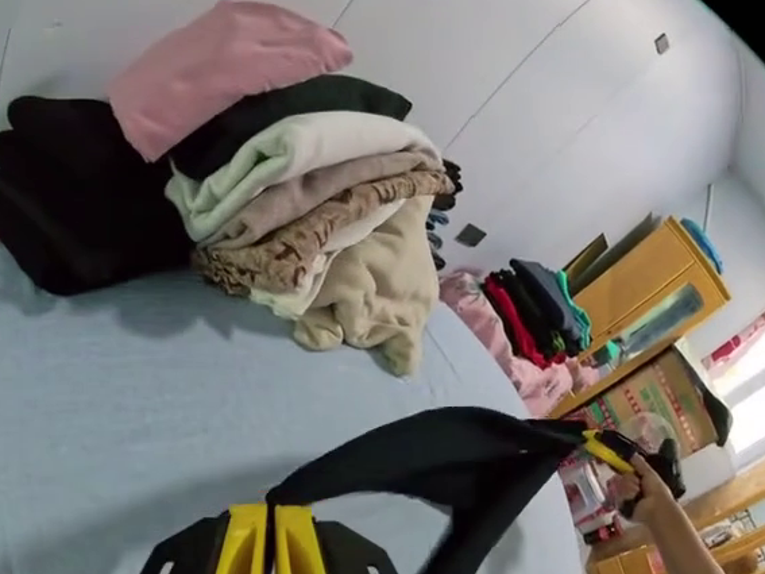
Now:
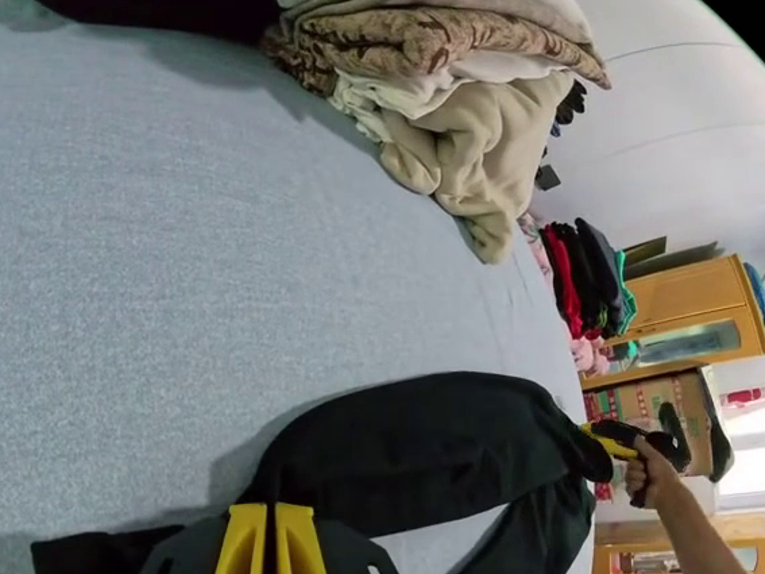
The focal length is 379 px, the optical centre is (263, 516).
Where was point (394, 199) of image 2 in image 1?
[312, 362]
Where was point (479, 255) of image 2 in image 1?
[394, 372]
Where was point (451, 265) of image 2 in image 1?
[372, 392]
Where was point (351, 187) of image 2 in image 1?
[273, 379]
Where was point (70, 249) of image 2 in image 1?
[118, 499]
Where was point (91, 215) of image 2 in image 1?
[123, 476]
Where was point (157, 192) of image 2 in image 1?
[153, 449]
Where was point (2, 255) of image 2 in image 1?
[86, 510]
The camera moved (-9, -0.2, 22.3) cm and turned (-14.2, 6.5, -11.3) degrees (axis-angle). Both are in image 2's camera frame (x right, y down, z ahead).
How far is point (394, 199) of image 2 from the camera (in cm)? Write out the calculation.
Same point in image 1: (312, 362)
Lens distortion: too large to triangulate
Estimated depth ≈ 38.3 cm
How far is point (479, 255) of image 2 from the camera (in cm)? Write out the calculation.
Same point in image 1: (394, 372)
Lens distortion: too large to triangulate
Estimated depth ≈ 51.5 cm
